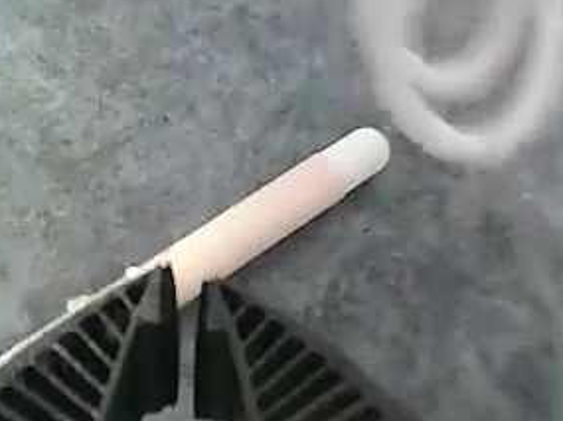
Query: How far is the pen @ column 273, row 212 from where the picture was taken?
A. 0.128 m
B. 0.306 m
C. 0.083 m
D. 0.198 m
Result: D
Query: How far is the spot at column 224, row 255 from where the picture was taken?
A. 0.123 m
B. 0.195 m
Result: B
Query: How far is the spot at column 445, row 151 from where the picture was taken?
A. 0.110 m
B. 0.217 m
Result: B
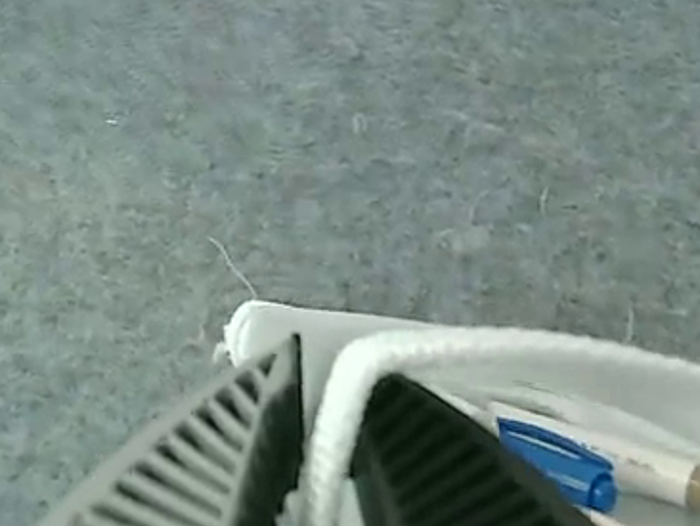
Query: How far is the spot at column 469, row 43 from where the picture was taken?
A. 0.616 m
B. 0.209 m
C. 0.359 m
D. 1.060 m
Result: C
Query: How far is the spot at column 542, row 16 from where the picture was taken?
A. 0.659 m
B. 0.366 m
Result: B
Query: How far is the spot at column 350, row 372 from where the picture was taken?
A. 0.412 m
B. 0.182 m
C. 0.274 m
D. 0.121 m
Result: D
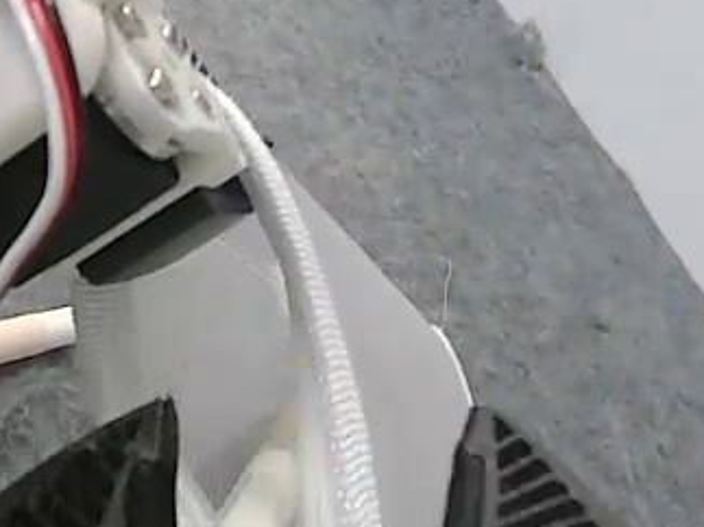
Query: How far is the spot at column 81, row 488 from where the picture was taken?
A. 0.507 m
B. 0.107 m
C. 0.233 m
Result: B
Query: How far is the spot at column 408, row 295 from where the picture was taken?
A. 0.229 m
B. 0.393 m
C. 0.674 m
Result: B
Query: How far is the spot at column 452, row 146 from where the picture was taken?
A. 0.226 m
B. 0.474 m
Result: B
